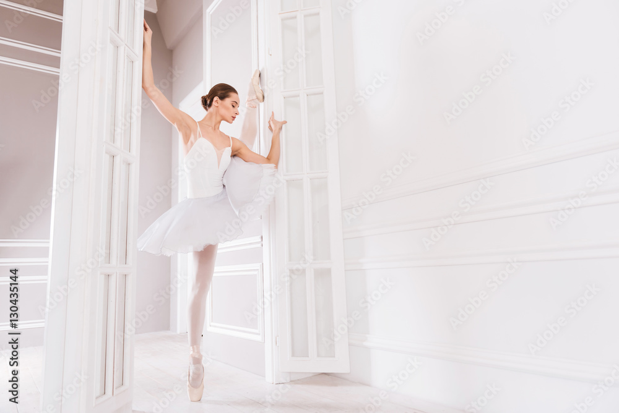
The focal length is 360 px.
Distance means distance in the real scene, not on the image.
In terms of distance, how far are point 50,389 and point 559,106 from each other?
2003 millimetres

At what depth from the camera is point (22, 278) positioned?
10.7 ft

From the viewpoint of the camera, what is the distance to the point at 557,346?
125cm

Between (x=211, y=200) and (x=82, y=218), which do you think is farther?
(x=211, y=200)

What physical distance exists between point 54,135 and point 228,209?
274 cm

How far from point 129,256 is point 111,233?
147mm

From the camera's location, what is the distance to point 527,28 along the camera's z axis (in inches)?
55.1

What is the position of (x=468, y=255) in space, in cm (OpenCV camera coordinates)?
(66, 21, 152)

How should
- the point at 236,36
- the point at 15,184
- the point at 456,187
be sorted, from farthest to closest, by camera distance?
the point at 15,184 → the point at 236,36 → the point at 456,187

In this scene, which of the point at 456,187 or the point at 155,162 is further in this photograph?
the point at 155,162

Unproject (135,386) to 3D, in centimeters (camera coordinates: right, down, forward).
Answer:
(-94, 98, 197)

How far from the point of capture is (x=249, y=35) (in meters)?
2.59

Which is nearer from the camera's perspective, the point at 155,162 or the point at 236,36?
the point at 236,36

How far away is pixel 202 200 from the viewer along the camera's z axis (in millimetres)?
1973

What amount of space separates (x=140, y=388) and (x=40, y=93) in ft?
10.2

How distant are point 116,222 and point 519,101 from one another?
5.48 ft

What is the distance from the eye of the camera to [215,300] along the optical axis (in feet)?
8.79

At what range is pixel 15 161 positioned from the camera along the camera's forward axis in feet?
11.1

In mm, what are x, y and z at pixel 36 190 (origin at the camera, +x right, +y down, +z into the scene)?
(-2575, -149, 3441)

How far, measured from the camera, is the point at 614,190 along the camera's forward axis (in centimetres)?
115

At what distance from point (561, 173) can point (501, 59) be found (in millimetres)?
525

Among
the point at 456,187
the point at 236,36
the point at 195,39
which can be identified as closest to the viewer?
the point at 456,187

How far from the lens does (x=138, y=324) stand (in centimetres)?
401
